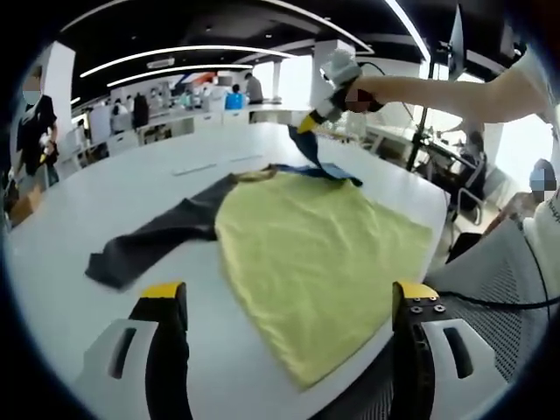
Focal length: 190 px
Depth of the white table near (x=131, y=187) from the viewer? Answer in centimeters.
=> Roughly 38.1 cm
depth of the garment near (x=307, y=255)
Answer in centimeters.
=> Roughly 25.4 cm
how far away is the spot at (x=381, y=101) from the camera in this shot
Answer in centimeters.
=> Roughly 27.5 cm
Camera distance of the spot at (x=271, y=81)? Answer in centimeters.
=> Roughly 526.0 cm
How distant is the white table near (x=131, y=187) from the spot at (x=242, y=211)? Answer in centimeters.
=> Roughly 36.4 cm
